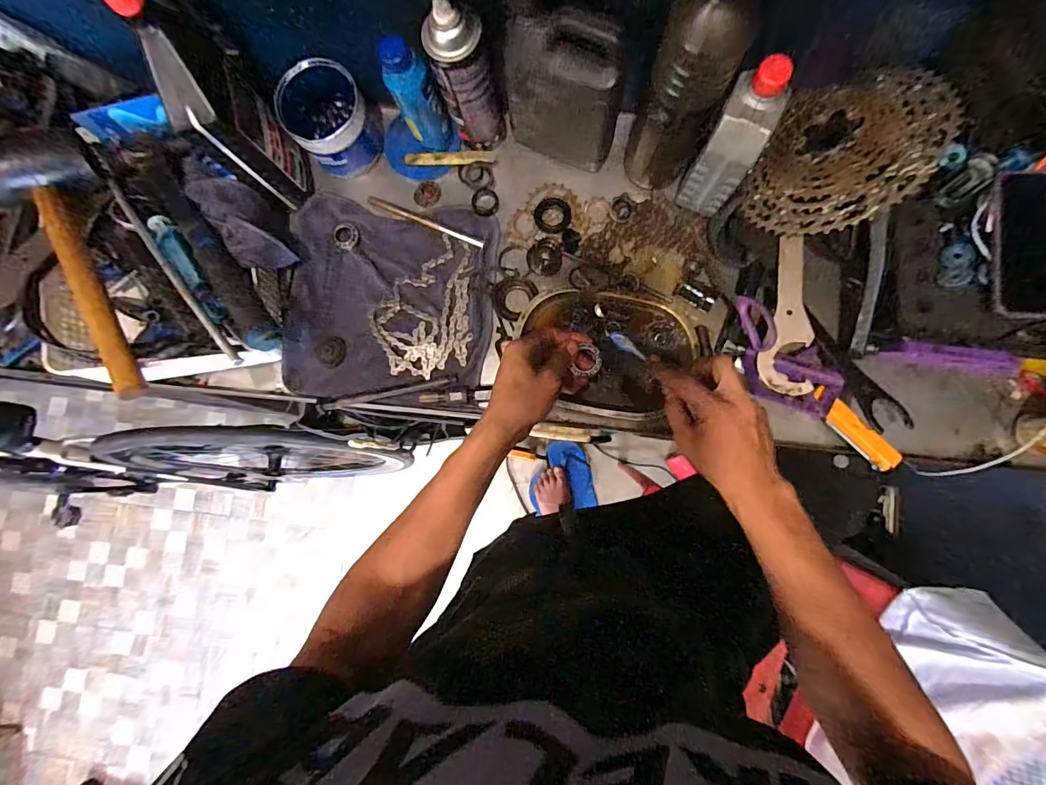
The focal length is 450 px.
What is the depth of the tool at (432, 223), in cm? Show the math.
Opposite edges: (368, 199), (484, 246)
True span across the view ≈ 17.0 cm
Apparent span = sqrt((484 - 368)^2 + (246 - 199)^2) = 125 px
Depth = focal length * true span / apparent span = 450 * 17.0 / 125 = 61.2 cm
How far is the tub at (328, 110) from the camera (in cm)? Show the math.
Opposite edges: (286, 70), (377, 161)
True span across the view ≈ 16.6 cm
Apparent span = sqrt((377 - 286)^2 + (161 - 70)^2) = 129 px
Depth = focal length * true span / apparent span = 450 * 16.6 / 129 = 57.9 cm
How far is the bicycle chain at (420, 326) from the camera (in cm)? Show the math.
Opposite edges: (445, 239), (445, 367)
True span across the view ≈ 16.8 cm
Apparent span = 367 - 239 = 128 px
Depth = focal length * true span / apparent span = 450 * 16.8 / 128 = 59.1 cm
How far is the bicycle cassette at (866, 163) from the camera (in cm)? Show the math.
Opposite edges: (741, 185), (965, 118)
True span across the view ≈ 25.3 cm
Apparent span = sqrt((965 - 741)^2 + (185 - 118)^2) = 234 px
Depth = focal length * true span / apparent span = 450 * 25.3 / 234 = 48.7 cm
